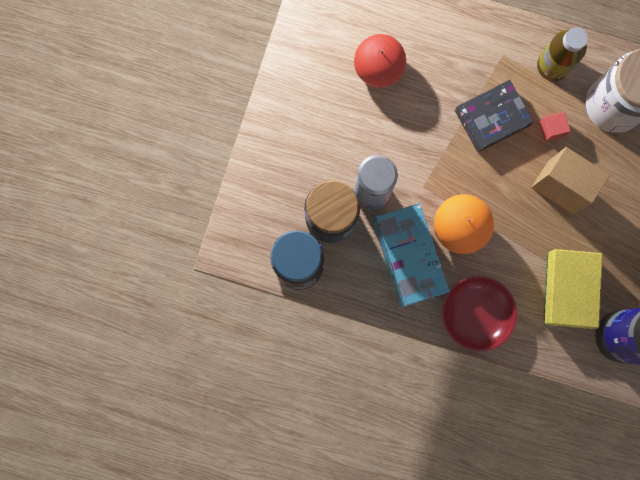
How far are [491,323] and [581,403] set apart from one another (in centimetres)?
94.2

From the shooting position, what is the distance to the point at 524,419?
2.033 meters

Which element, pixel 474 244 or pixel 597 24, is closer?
pixel 474 244

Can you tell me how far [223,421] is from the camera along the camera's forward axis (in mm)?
2033

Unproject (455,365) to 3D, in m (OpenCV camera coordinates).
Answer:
(0.327, 0.303, 2.049)

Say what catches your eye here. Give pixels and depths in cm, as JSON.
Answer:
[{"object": "box", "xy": [570, 181], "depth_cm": 115.4}, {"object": "bottle", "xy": [562, 54], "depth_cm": 117.9}]

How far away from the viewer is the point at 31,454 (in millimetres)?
2023

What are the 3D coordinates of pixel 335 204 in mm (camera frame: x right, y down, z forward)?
(21, -48, 1142)

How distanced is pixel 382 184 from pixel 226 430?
110.2cm

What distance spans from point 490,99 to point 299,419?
3.483ft

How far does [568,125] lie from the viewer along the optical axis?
1.228 meters

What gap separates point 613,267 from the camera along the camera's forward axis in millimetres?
1234

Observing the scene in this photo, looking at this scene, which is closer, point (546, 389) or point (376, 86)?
point (376, 86)

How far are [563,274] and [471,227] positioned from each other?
0.153 meters

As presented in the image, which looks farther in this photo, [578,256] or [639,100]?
[578,256]

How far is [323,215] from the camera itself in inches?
44.90

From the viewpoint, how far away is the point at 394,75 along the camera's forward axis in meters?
1.215

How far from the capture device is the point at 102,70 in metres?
2.138
